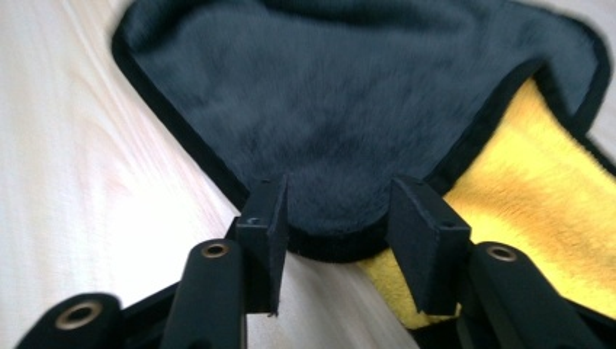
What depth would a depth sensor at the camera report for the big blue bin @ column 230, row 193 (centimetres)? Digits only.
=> Big blue bin not found
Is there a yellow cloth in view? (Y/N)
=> Y
